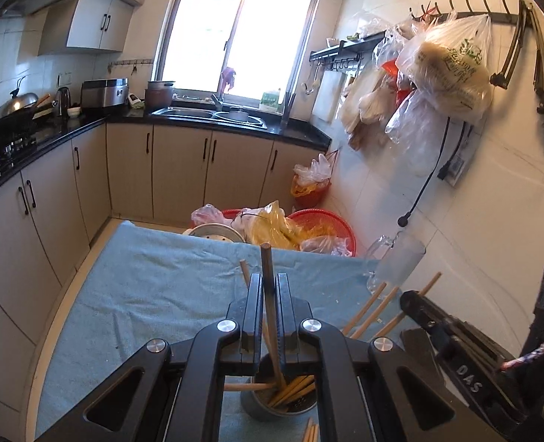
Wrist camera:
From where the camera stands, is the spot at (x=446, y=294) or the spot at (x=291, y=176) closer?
spot at (x=446, y=294)
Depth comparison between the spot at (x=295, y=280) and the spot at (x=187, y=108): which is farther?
spot at (x=187, y=108)
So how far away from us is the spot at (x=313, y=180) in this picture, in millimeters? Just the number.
1200
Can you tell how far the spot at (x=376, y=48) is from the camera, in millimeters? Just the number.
583
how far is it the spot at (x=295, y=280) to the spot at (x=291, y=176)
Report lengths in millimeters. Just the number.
1049
